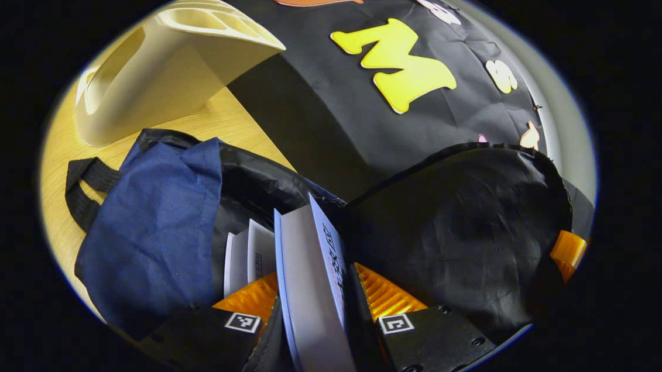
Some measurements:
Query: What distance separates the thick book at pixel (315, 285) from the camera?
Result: 8.7 cm
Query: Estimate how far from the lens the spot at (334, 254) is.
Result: 11.8 cm
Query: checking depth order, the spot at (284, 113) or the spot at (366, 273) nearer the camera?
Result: The spot at (366, 273)
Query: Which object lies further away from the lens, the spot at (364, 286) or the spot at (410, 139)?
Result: The spot at (410, 139)
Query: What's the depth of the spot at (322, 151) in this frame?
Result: 48.8 cm
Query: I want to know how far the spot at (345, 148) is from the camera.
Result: 48.6 cm
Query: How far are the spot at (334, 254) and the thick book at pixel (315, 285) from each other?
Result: 3.4 cm
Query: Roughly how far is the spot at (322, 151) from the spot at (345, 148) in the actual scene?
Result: 6.2 cm
